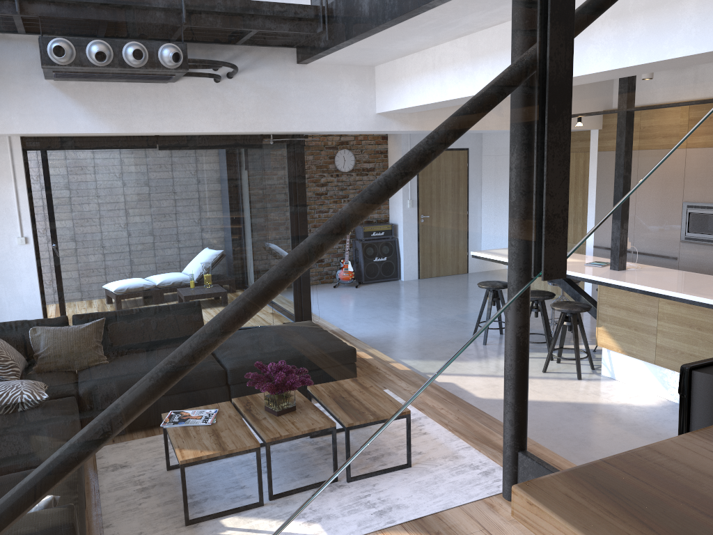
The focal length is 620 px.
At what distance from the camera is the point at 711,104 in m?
0.64

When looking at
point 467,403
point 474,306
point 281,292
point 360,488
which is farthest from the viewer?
point 467,403

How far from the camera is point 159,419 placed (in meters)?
0.45

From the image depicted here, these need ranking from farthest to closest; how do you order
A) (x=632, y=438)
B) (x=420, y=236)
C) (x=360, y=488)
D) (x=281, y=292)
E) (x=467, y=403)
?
1. (x=467, y=403)
2. (x=632, y=438)
3. (x=360, y=488)
4. (x=420, y=236)
5. (x=281, y=292)

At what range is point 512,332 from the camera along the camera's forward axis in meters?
0.62

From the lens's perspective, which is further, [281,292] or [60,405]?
[281,292]

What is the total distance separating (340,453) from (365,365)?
8cm

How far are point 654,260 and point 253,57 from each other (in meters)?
7.33

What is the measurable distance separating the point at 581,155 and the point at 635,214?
7.19m

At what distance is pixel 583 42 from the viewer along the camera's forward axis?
0.55 metres

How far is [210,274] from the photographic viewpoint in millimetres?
445

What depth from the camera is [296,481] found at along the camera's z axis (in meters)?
0.50

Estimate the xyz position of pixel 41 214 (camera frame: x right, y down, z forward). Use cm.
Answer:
(-20, -4, 39)

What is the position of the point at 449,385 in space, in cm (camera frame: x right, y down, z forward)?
(82, 95, 542)

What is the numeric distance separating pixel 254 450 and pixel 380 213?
211 millimetres

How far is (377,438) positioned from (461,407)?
976mm

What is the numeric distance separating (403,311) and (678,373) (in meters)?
5.05

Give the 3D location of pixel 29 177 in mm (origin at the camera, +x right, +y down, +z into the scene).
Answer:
(-205, -62, 388)

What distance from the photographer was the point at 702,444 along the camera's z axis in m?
0.58

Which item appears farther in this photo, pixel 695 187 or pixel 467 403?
pixel 695 187

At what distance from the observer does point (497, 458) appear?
3.66 meters

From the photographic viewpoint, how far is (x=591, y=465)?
1.80ft

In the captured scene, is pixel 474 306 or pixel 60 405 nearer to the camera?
pixel 60 405
